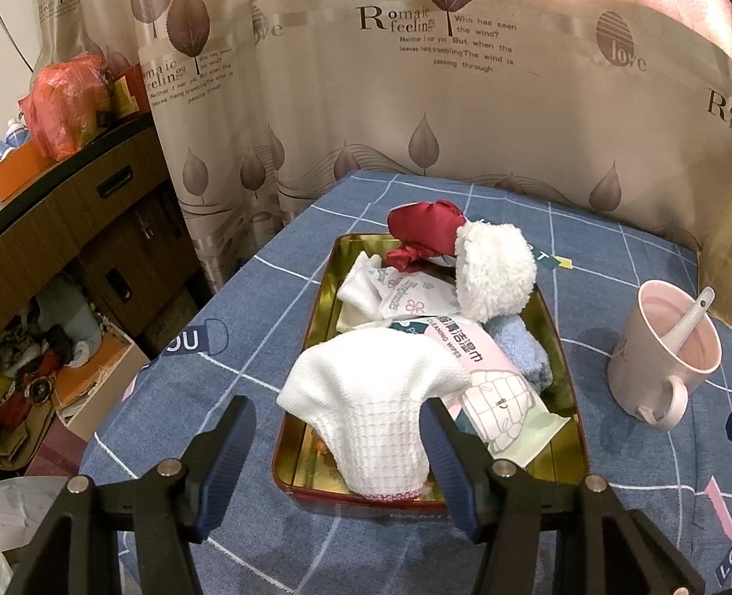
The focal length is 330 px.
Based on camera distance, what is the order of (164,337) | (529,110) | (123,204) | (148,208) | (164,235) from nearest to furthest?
1. (529,110)
2. (123,204)
3. (148,208)
4. (164,235)
5. (164,337)

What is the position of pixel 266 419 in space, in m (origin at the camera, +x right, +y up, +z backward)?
(-0.073, -0.090, -0.226)

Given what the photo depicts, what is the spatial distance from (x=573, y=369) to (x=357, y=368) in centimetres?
20.3

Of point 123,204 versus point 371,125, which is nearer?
point 371,125

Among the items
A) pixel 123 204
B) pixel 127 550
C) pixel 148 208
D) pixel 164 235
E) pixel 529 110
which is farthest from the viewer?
pixel 164 235

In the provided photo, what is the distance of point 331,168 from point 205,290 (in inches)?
22.02

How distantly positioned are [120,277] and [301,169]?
0.486 m

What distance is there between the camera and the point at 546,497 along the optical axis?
6.6 cm

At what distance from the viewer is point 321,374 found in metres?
0.153

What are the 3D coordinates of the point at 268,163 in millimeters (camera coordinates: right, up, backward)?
(-201, 285, -641)

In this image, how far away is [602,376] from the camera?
0.227 m

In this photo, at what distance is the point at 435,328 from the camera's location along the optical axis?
199mm

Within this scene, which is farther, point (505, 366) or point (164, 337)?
point (164, 337)

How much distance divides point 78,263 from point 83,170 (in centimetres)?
20.6

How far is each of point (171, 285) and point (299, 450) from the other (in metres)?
0.746

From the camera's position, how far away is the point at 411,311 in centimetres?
21.9

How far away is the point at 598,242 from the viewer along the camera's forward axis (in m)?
0.370

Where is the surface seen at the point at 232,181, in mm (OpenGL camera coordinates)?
(-268, 240, -611)

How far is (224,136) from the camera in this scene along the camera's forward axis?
0.538m

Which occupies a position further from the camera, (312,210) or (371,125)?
(371,125)

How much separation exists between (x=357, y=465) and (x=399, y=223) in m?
0.178

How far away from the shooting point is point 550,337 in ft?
0.693

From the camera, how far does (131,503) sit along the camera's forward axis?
0.178 feet
